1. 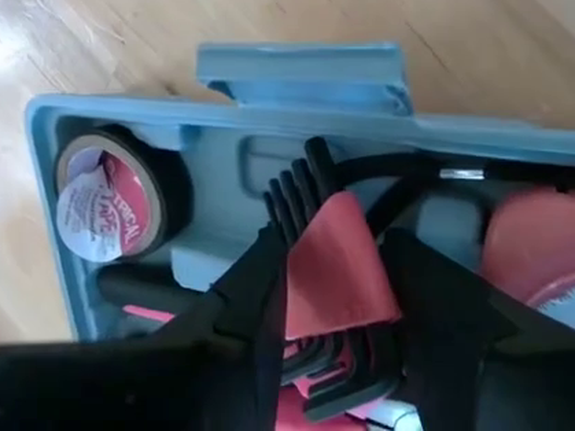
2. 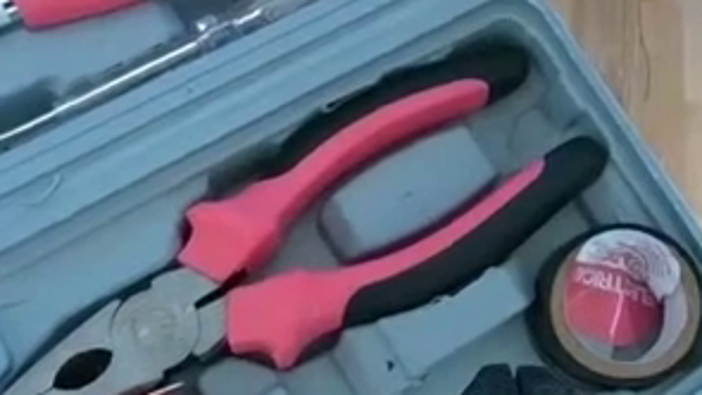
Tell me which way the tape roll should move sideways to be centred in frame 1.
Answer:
right
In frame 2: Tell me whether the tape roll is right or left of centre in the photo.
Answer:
right
